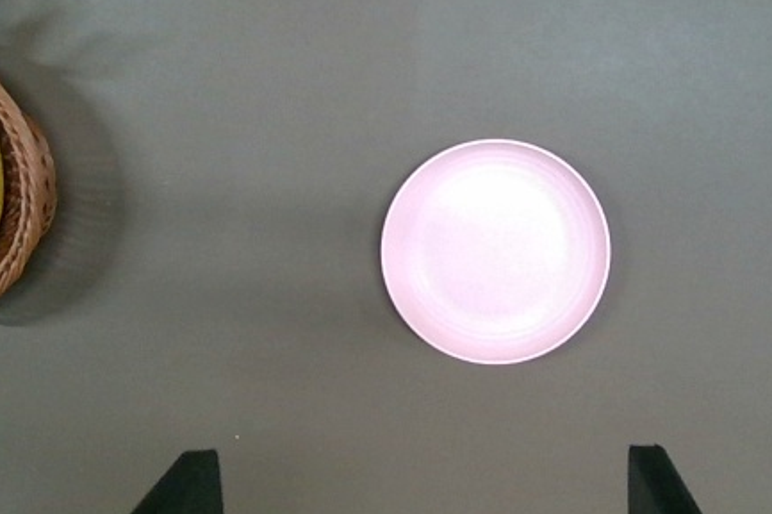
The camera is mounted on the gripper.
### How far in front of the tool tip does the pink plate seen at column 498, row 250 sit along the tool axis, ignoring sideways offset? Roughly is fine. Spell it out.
forty-five centimetres

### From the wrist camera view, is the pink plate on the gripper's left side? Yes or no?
no

